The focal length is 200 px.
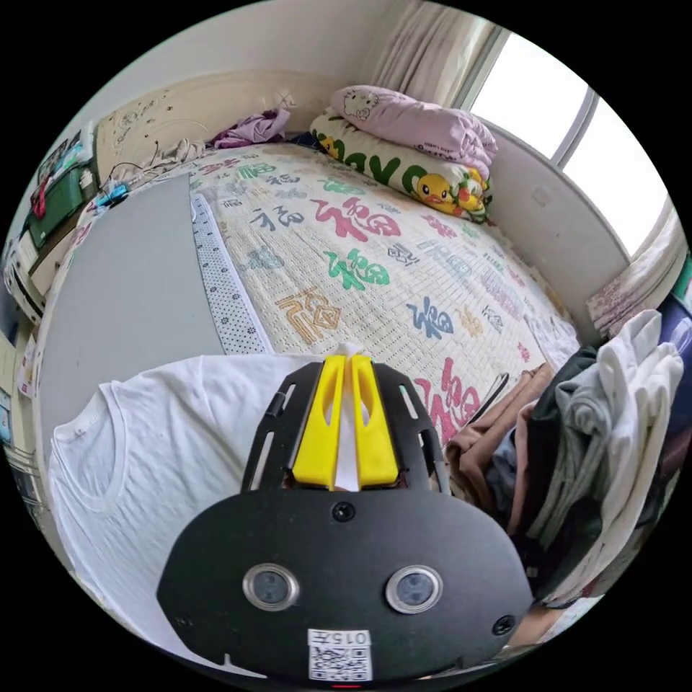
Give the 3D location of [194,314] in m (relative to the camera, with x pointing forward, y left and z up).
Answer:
(0.229, 0.211, 0.053)

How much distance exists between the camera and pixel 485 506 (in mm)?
165

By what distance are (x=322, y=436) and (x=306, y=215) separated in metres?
0.485

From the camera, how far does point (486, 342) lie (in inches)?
13.81

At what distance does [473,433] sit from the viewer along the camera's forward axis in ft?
0.663

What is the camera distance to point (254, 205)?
0.388 m

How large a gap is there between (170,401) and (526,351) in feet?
2.258

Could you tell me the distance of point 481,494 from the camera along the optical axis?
0.167 meters

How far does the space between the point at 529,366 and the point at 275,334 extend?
54.4 cm

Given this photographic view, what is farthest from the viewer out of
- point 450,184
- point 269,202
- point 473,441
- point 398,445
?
point 450,184

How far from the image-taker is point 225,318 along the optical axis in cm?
23.9

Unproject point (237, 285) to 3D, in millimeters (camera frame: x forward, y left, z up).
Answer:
(268, 167, 102)

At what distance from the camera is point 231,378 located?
0.208 meters

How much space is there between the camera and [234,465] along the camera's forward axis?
0.166 m

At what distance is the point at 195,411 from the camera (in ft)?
0.585

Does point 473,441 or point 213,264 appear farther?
point 213,264

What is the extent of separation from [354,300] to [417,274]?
0.551 feet

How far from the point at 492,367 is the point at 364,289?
28.1 centimetres

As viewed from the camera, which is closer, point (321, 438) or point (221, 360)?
point (321, 438)

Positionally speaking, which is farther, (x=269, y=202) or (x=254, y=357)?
(x=269, y=202)

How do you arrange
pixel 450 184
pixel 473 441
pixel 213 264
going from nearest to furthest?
pixel 473 441
pixel 213 264
pixel 450 184

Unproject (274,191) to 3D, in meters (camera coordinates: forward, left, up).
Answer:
(0.439, 0.206, 0.454)

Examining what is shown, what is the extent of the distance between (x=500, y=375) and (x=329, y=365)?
0.373 metres
